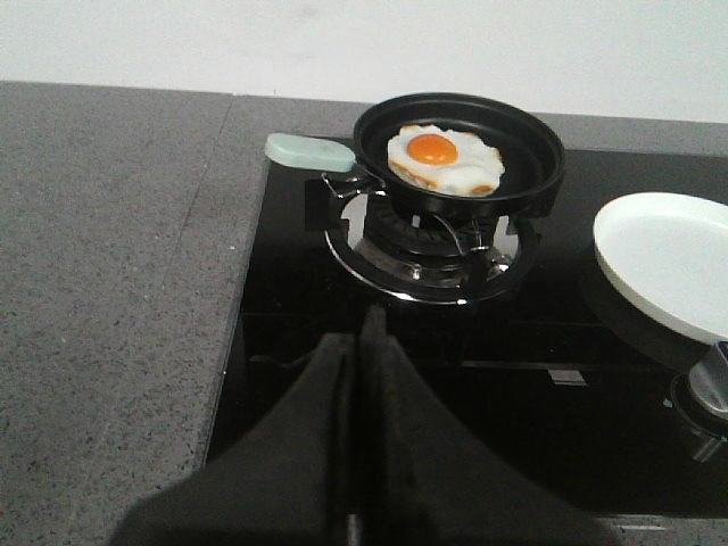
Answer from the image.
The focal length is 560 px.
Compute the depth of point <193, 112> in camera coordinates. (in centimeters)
63.1 centimeters.
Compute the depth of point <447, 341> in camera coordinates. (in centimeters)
38.5 centimeters.
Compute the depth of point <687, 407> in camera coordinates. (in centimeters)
35.1 centimeters.
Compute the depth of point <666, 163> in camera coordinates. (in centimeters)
60.9 centimeters.
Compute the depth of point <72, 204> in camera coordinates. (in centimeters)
48.4 centimeters.
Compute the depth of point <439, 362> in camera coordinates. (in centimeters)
37.1 centimeters.
